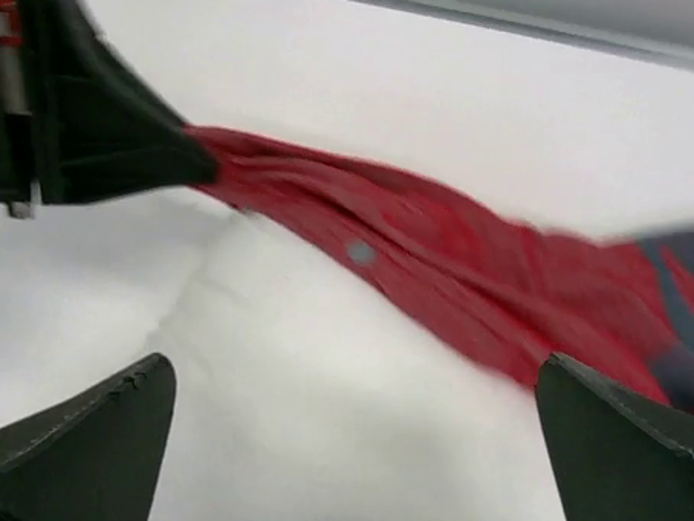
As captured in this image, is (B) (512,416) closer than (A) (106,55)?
No

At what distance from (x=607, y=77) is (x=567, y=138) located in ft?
0.221

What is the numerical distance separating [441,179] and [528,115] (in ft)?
0.284

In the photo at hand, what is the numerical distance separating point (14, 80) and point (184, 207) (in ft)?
0.759

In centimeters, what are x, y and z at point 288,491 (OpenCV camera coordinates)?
(-3.6, 13.9, 36.3)

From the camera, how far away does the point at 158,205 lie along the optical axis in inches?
18.32

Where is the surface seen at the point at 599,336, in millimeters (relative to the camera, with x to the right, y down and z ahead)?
(157, 47, 369)

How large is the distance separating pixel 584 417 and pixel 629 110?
39.5cm

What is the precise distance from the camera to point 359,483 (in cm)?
36.1

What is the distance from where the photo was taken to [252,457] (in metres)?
0.374

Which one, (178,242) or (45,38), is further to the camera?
(178,242)

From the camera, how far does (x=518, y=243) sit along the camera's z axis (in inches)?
16.05

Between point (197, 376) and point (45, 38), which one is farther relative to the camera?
point (197, 376)

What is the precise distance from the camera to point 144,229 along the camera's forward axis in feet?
1.504

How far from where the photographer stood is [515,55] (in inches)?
19.03

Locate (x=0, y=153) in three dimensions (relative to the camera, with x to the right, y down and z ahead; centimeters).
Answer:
(-14.2, -4.4, 25.0)

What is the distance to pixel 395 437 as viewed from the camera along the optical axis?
1.211ft

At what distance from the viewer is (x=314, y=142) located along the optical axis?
46.8 cm

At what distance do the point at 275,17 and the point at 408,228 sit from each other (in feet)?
0.814

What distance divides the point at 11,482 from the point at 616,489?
94 mm

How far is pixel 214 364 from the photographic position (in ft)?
1.325
